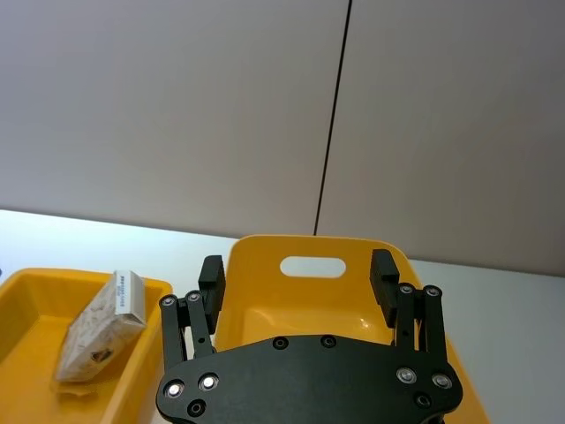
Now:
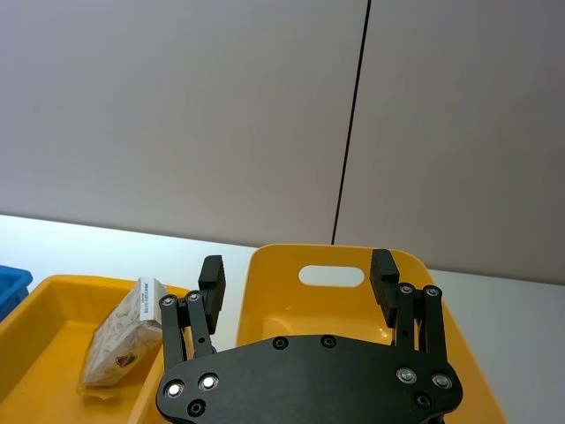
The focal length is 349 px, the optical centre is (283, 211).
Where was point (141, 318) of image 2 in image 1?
[117, 312]
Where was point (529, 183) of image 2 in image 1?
[508, 174]
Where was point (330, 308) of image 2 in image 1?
[312, 299]
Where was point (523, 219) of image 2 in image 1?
[502, 210]
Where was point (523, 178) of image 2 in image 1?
[503, 170]
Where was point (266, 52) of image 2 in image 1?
[247, 37]
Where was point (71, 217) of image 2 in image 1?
[44, 208]
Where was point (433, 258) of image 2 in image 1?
[415, 249]
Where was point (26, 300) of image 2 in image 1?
out of view
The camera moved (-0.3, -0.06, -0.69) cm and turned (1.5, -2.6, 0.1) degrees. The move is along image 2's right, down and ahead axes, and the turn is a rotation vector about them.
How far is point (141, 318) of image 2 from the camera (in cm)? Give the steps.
Match in image 1: (117, 312)
Lens distortion: small
Without the rotation = (117, 312) rotated by (-1.5, 2.6, -0.1) degrees = (135, 320)
Disparity in x = 135 − 141 = -6 px, too small to triangulate
Depth ≈ 31.4 cm
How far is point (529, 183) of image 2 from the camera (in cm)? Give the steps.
Match in image 1: (508, 174)
Lens distortion: small
Without the rotation = (508, 174) rotated by (-1.5, 2.6, -0.1) degrees = (530, 182)
Disparity in x = 530 − 529 = 1 px, too small to triangulate
Depth ≈ 44.5 cm
